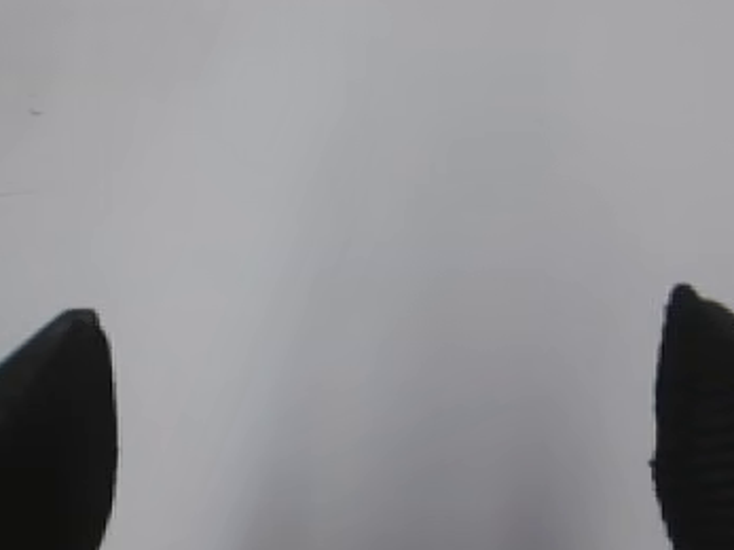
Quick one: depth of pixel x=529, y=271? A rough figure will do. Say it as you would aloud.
Thirty-eight centimetres.
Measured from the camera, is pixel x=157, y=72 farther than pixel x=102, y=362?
Yep.
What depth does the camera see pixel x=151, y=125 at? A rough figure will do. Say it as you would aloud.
Forty centimetres.
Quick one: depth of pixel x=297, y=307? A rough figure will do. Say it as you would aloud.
Thirty-seven centimetres.
